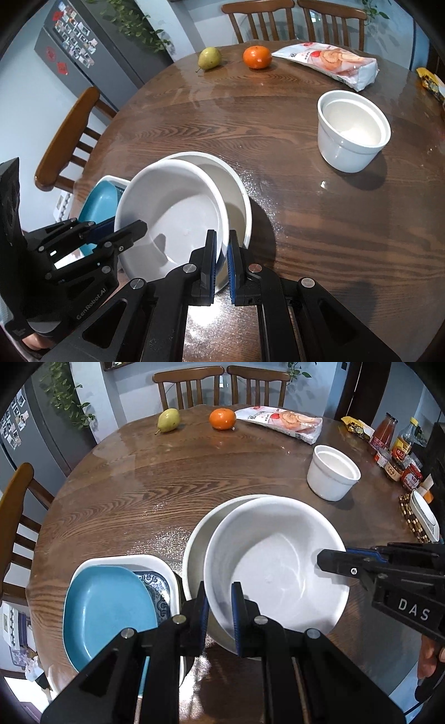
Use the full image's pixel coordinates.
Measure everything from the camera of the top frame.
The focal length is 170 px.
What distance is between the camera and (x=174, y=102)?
33.2 centimetres

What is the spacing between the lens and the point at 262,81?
274mm

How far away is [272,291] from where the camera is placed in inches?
2.48

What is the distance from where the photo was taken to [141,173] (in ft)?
0.478

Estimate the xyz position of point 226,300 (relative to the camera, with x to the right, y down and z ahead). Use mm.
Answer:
(6, 111, 149)

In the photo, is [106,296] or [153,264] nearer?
[106,296]

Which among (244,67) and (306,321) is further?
(244,67)

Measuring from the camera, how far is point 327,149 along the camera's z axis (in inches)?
5.97

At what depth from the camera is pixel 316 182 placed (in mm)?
170

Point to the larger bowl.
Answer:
[236, 194]

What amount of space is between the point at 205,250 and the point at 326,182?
0.497ft

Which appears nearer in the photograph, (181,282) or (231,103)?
(181,282)

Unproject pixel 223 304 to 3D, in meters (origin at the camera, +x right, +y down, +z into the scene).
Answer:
(0.002, 0.116, 0.148)

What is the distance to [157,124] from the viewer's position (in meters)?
0.316

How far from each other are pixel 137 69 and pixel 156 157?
43.62 inches

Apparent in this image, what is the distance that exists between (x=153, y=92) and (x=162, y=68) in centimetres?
101.0

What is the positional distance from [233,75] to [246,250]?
0.357 m

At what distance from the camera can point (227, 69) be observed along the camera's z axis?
0.334 m
